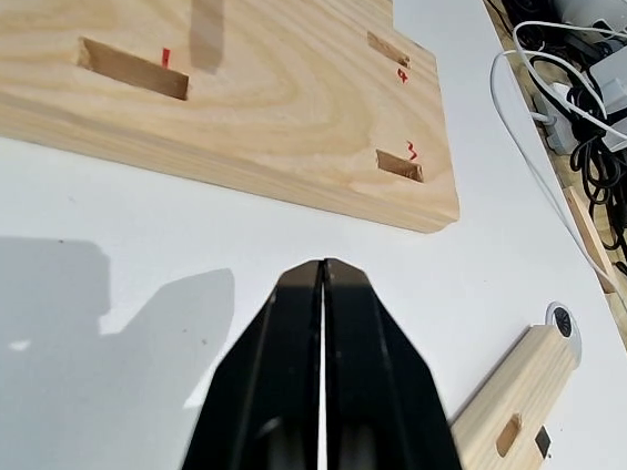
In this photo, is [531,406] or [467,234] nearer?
[531,406]

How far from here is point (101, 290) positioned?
4.86 inches

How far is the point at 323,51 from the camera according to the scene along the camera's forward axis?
188 mm

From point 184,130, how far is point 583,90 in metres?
0.461

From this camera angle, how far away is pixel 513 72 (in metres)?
0.407

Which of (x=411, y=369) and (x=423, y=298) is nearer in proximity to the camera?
(x=411, y=369)

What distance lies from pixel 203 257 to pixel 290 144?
0.065 metres

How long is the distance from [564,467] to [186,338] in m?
0.283

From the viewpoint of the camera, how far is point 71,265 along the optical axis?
0.401 ft

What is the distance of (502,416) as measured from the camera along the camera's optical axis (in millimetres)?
187

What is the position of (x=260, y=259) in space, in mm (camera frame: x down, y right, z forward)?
(12, -25, 160)

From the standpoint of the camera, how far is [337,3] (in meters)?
0.208

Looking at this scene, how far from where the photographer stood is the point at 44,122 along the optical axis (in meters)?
0.121

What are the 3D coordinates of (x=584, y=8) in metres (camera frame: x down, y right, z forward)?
(-0.306, 0.365, 0.448)

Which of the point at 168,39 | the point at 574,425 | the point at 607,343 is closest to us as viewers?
the point at 168,39

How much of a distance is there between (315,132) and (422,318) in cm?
12.6

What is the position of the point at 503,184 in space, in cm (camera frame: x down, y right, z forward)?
(-4.6, 17.5, 30.7)

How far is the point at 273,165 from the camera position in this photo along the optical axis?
5.93 inches

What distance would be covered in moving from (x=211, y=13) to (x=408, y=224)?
0.152m

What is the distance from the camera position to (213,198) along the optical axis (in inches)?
6.20

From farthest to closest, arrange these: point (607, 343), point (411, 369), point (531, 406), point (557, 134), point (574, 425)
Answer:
point (557, 134)
point (607, 343)
point (574, 425)
point (531, 406)
point (411, 369)

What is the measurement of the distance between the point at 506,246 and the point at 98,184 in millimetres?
287

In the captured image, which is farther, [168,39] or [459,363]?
[459,363]
